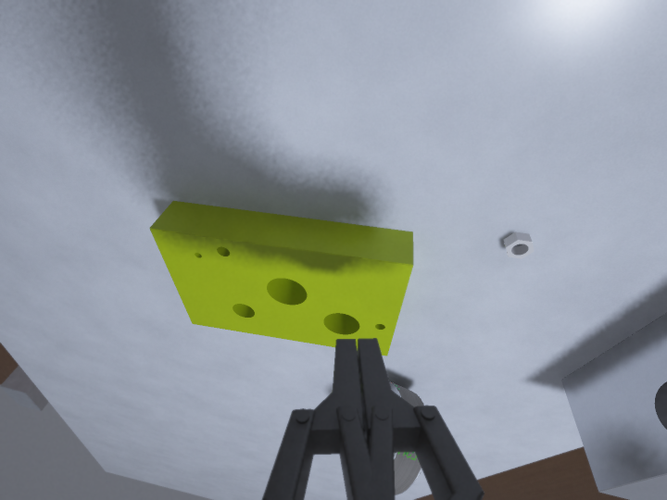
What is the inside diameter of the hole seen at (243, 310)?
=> About 1.6 centimetres
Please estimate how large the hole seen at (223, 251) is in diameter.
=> About 0.8 centimetres
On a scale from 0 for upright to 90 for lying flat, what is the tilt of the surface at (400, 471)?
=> About 52°
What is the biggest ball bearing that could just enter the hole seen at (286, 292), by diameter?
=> About 2.6 centimetres
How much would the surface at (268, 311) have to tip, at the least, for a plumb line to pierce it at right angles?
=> About 0°
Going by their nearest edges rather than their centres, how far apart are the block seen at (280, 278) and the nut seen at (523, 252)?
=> About 4.9 centimetres
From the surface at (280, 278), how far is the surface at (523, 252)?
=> About 14.8 centimetres
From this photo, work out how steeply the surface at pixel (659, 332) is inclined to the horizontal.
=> About 90°
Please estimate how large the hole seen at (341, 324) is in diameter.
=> About 2.4 centimetres
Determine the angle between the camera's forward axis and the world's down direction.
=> About 44°
